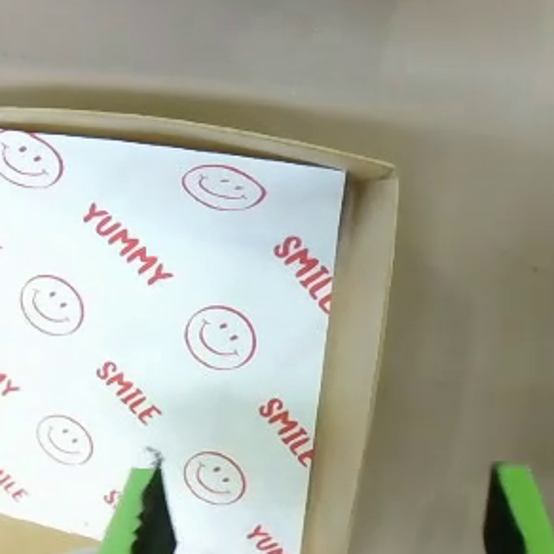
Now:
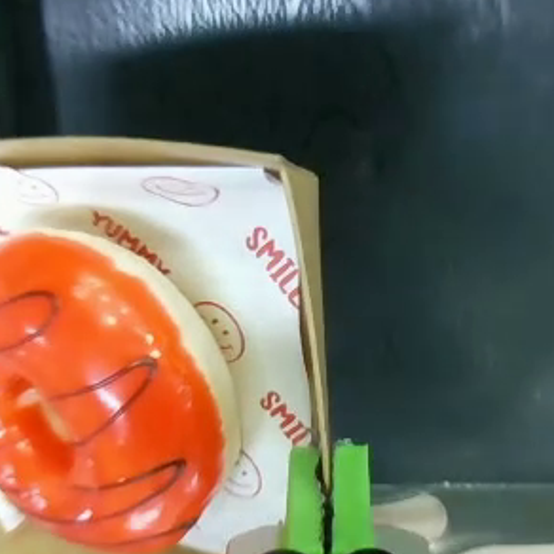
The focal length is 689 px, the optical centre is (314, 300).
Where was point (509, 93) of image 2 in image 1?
out of view
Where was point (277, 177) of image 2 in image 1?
moved
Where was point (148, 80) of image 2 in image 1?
out of view
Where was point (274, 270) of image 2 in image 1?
moved
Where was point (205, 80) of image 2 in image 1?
out of view
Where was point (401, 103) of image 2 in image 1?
out of view
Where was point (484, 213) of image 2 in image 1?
out of view
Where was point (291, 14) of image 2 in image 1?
out of view
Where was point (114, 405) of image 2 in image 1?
out of view
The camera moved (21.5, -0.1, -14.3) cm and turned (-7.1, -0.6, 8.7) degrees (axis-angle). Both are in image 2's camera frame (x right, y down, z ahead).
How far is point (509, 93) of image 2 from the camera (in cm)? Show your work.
Same point in image 1: out of view, so can't triangulate
Depth by eye: about 24.1 cm
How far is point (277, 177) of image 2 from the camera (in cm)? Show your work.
Same point in image 1: it moved, so can't triangulate
Depth by eye: about 13.6 cm
